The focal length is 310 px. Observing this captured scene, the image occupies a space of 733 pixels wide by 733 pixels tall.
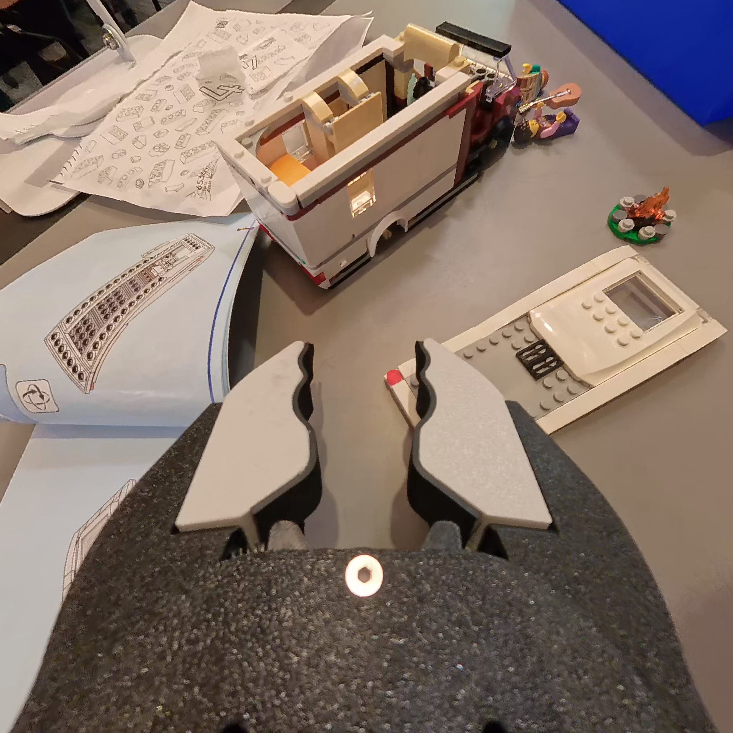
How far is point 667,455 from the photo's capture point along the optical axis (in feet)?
0.462

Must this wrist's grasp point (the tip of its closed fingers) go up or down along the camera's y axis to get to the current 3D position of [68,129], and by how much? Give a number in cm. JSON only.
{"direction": "up", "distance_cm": 20.0}

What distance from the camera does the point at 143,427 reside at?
6.53 inches

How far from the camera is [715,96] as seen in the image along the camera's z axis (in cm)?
19.3

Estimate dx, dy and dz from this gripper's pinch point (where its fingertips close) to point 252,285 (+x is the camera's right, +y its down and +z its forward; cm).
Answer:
(-7.4, -4.3, 5.8)

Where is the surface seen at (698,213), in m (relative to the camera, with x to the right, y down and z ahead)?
(0.200, -0.093, 0.186)

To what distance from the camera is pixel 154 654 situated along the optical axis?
4.1 centimetres

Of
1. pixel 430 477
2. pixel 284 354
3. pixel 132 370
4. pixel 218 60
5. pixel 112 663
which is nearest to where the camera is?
pixel 112 663

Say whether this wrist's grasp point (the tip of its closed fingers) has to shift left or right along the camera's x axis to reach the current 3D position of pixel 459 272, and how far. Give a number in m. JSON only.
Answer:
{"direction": "right", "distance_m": 0.058}

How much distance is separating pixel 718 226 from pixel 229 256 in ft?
0.936

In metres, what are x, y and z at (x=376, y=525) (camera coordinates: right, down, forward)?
(0.005, 0.074, 0.143)

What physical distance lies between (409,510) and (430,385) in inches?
3.01

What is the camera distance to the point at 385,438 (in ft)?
0.516

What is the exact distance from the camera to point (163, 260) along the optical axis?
176 mm

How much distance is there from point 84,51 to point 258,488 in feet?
6.694

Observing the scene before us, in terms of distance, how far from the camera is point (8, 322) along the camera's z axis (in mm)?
148

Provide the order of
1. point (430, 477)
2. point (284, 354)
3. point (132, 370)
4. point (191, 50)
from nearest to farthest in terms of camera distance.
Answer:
point (430, 477) < point (284, 354) < point (132, 370) < point (191, 50)

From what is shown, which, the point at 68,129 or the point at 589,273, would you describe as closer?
the point at 589,273

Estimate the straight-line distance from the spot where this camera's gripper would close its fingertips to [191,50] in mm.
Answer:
386

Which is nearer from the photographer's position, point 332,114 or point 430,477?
point 430,477

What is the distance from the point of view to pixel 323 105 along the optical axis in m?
0.155

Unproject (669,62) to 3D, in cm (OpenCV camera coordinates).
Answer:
(20.6, -20.7, 20.9)

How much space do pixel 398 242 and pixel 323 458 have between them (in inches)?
5.61

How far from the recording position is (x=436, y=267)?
192mm

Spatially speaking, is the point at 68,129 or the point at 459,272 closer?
the point at 459,272

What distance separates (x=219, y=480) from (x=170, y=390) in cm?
8.9

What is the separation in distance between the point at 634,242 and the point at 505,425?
0.180 m
